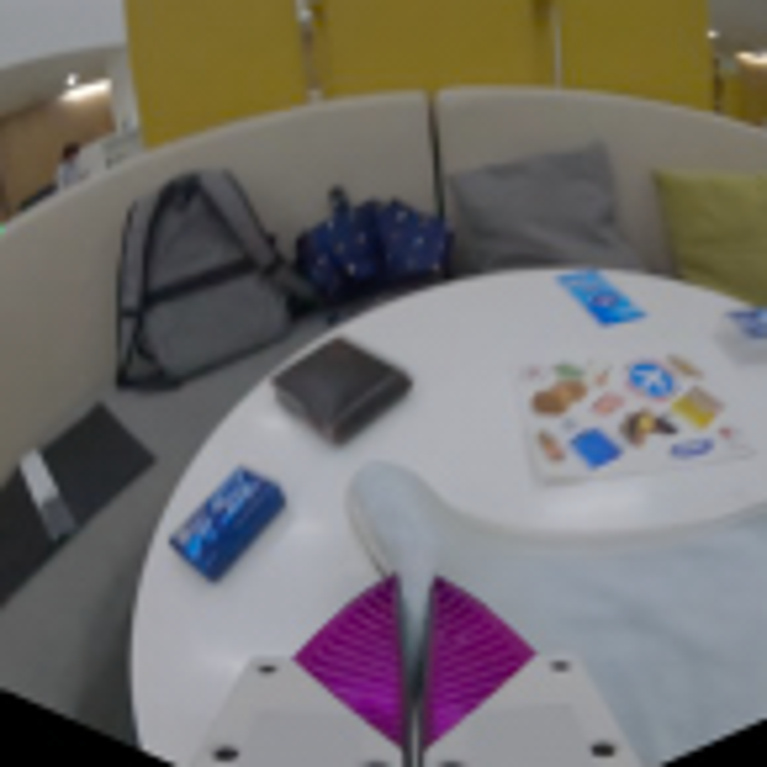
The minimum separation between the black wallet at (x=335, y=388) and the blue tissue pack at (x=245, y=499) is 6.8 cm.
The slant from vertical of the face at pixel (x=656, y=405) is 90°.
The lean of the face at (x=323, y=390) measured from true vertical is 87°.
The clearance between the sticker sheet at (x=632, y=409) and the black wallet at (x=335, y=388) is 10.0 cm.
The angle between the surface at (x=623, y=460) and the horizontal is 0°.
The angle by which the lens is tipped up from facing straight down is 52°.
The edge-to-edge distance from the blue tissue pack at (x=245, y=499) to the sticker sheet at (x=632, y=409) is 20.2 cm.
